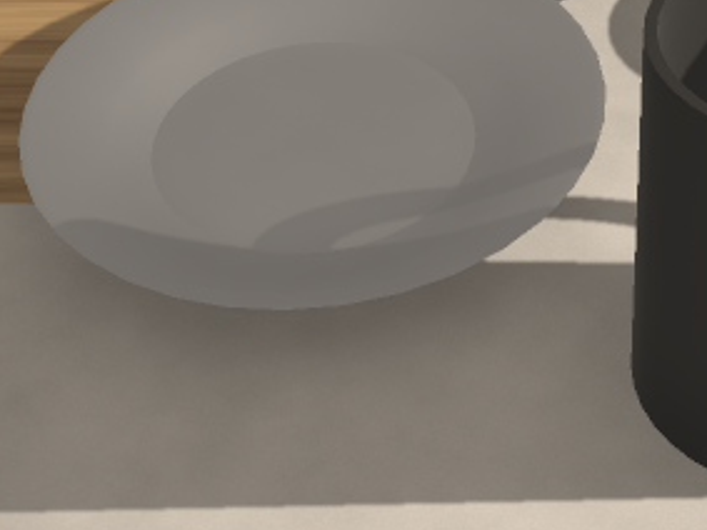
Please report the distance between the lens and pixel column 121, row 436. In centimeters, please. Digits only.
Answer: 46.4
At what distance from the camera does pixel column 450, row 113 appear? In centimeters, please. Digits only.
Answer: 54.5
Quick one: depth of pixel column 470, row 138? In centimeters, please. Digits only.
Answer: 53.5
